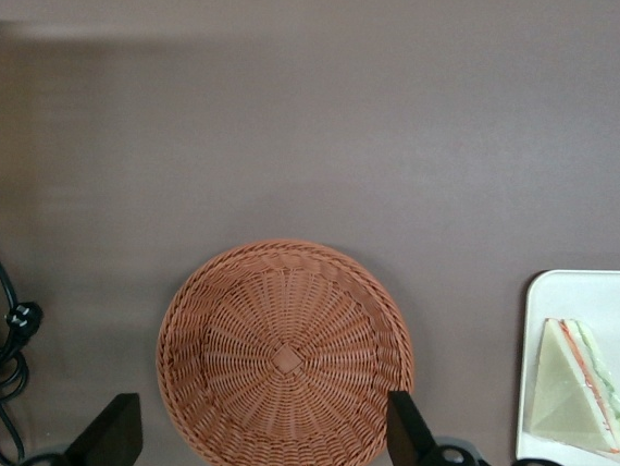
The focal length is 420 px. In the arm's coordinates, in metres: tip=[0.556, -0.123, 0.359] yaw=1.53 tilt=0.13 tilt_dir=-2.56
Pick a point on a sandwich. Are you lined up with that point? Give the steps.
Sandwich: at (578, 388)
Where the gripper would land: (326, 282)
Gap right in the image ≈ 0.272 m
Gap up in the image ≈ -0.109 m
Image right, in the arm's axes = (cos(yaw), sin(yaw)) = (cos(1.53), sin(1.53)) = (0.041, 0.999)
Image up, in the arm's axes = (-sin(yaw), cos(yaw)) = (-0.999, 0.041)
Move = gap right * image right + gap up * image up = 0.272 * (0.041, 0.999) + (-0.109) * (-0.999, 0.041) = (0.120, 0.267) m
Goal = tip + move = (0.556, -0.123) + (0.120, 0.267) = (0.676, 0.144) m
Distance to move = sqrt(0.120^2 + 0.267^2) = 0.293 m
Lined up (within 0.02 m)? 0.293 >= 0.02, so no
